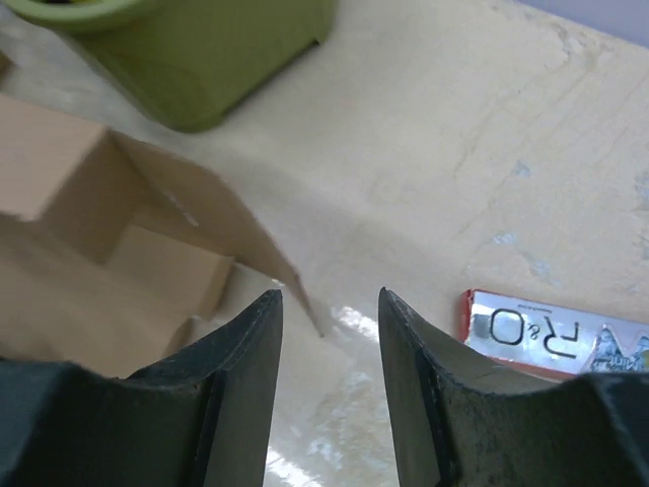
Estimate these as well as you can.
**Along the direction of approach, how far does the green tub seen at (186, 58) lie ahead of the tips in cm?**
21.9 centimeters

**Along the direction of approach, how far does the box seen at (149, 227) lie ahead of the tips in cm?**
16.8 centimeters

**Does the green tub seen at (186, 58) appear on the left or right relative to the tool tip?**
Left

**Relative to where the hand is now, is the box seen at (149, 227) left or right?**
Left

